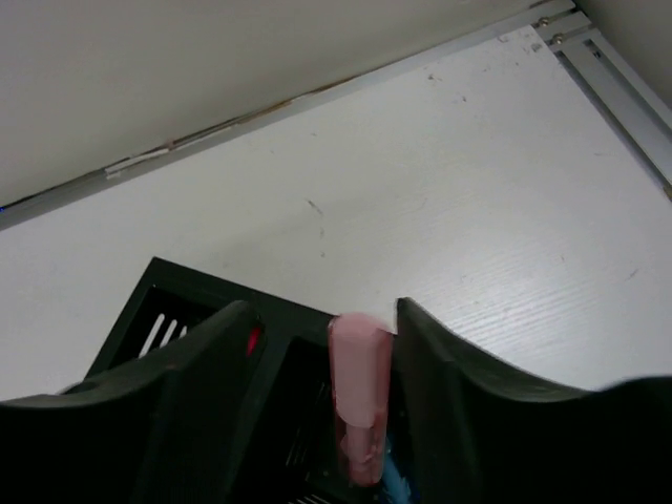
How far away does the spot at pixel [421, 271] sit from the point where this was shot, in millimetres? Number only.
332
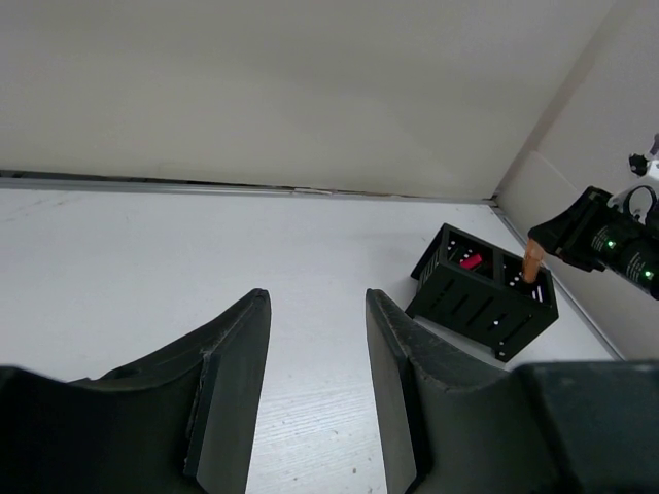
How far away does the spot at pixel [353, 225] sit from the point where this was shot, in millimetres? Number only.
777
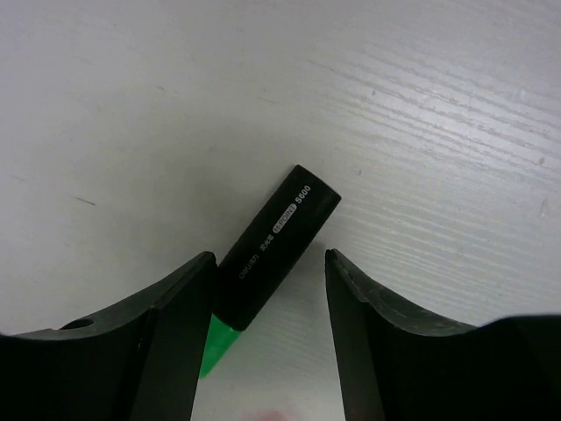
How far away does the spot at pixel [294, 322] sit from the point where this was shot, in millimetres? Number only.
164
